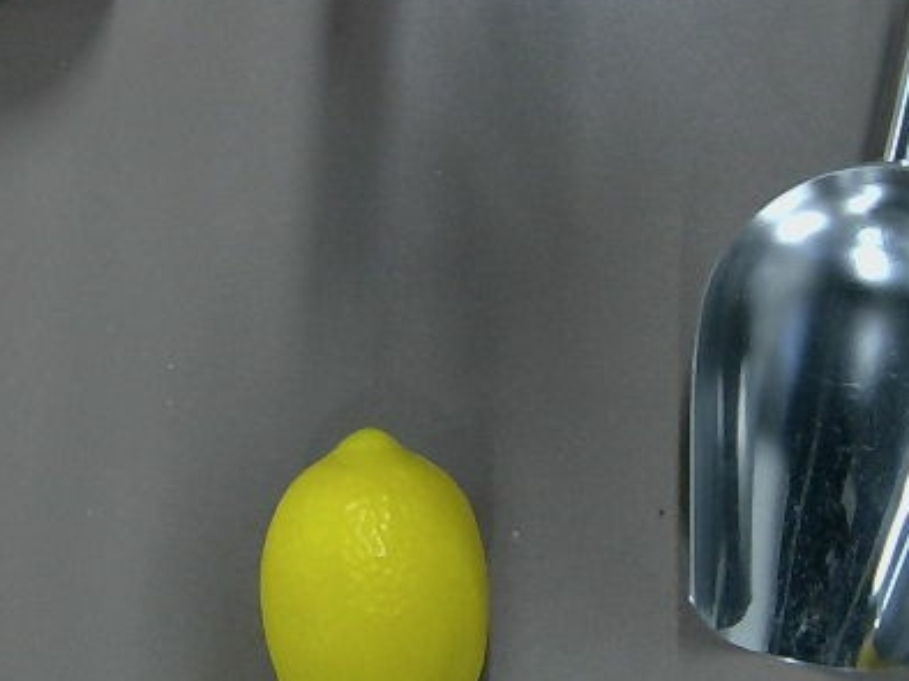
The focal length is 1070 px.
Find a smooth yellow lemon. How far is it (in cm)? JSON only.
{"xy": [372, 587], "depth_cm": 27.7}
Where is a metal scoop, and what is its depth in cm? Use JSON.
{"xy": [880, 352], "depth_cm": 30.5}
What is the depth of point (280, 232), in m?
0.361
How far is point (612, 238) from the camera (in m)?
0.347
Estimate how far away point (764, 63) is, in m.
0.350
